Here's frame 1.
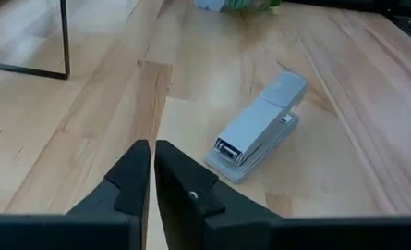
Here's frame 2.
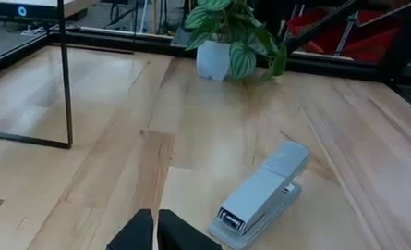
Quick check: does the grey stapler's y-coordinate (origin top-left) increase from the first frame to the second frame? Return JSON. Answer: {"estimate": "yes"}
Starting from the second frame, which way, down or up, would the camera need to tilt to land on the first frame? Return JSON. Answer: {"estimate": "down"}
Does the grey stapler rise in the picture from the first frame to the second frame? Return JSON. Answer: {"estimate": "no"}
